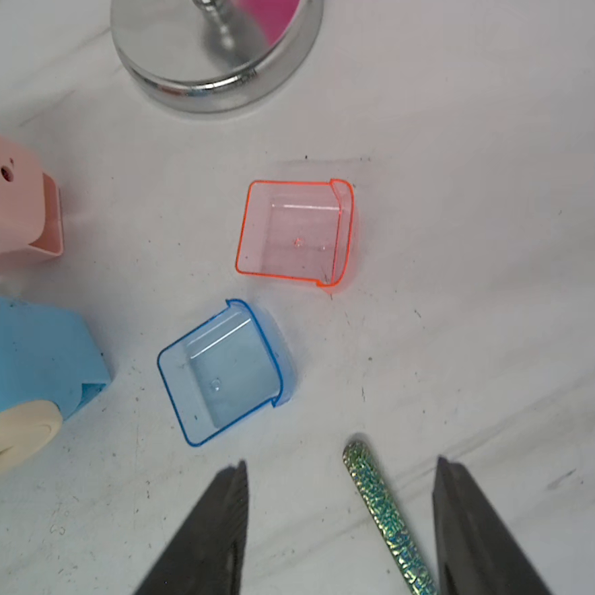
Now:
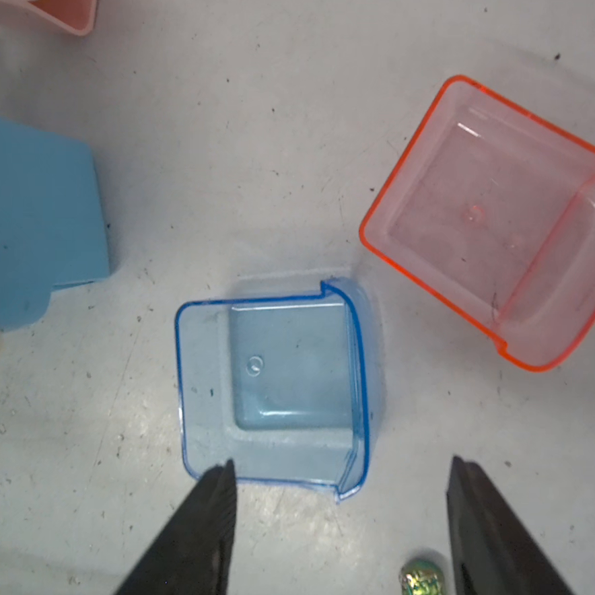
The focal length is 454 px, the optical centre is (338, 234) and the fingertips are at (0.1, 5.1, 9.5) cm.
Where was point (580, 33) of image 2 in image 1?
[311, 143]
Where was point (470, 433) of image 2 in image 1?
[344, 354]
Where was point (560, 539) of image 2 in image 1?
[413, 382]
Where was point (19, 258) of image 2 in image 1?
[61, 364]
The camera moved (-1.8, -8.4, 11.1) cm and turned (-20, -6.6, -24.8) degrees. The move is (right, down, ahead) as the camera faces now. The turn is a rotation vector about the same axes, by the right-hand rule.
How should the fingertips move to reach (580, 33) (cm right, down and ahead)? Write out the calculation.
Match in image 1: (311, 143)
Lens distortion: small
With the camera's turn undone = (311, 143) rotated by (20, 6.6, 24.8) degrees = (447, -29)
Shift in x = 447 - 580 = -133 px
Pixels from centre = 447 - 338 = 109 px
Depth = (focal length * move right - pixels from centre * move ahead) / shift = (454 * (-1.8) - 109 * 11.1) / (-133) = (-817.2 - 1209.9) / (-133) = -2027.1 / (-133) = 15.2 cm
Right of the camera ~ 8.1 cm
Down from the camera ~ -6.3 cm
Offset = (right, down, depth) - fingertips = (8.1, -6.3, 15.2) - (0.1, 5.1, 9.5) = (8.0, -11.4, 5.7) cm
Would the fingertips close on that exact spot? no
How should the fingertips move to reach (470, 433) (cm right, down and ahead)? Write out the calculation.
Match in image 1: (344, 354)
Lens distortion: small
With the camera's turn undone = (344, 354) rotated by (20, 6.6, 24.8) degrees = (378, 200)
Shift in y = 200 - 433 = -233 px
Pixels from centre = 200 - 234 = -34 px
Depth = (focal length * move down - pixels from centre * move ahead) / shift = (454 * (-8.4) - (-34) * 11.1) / (-233) = (-3813.6 - (-377.4)) / (-233) = -3436.2 / (-233) = 14.7 cm
Right of the camera ~ 4.3 cm
Down from the camera ~ 6.0 cm
Offset = (right, down, depth) - fingertips = (4.3, 6.0, 14.7) - (0.1, 5.1, 9.5) = (4.2, 0.9, 5.2) cm
Would the fingertips close on that exact spot? no
